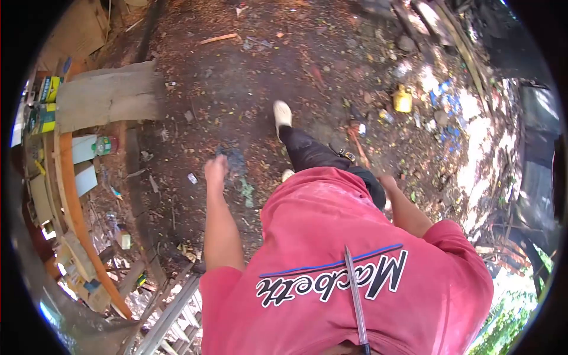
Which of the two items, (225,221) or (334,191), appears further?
(225,221)

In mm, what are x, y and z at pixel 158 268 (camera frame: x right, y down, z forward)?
(-1347, 918, 1342)

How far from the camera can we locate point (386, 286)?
0.482 feet

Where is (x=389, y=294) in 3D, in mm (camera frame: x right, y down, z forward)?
(104, 118, 137)

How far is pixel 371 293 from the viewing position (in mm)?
148

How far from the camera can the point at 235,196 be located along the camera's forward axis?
136.0cm

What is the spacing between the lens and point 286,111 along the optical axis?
116.5 centimetres

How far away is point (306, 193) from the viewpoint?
40.4cm

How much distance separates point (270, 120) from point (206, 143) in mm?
506

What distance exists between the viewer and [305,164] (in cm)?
64.2

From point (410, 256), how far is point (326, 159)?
0.447 m

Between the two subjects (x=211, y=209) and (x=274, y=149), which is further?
(x=274, y=149)

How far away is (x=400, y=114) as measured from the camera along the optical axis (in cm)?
133.2

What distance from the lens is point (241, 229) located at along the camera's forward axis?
4.786 feet

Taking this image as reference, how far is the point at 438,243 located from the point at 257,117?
4.126 feet

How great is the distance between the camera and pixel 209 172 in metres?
0.534

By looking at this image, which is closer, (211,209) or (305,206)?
(305,206)

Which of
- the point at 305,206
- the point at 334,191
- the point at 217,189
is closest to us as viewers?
the point at 305,206

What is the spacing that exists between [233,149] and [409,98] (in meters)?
1.437

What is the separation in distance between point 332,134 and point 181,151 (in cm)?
115.6

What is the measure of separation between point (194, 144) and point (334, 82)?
45.73 inches

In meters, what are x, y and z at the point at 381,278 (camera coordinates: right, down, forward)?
(0.100, 0.108, 0.157)

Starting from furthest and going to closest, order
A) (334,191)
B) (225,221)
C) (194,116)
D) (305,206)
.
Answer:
(194,116)
(225,221)
(334,191)
(305,206)
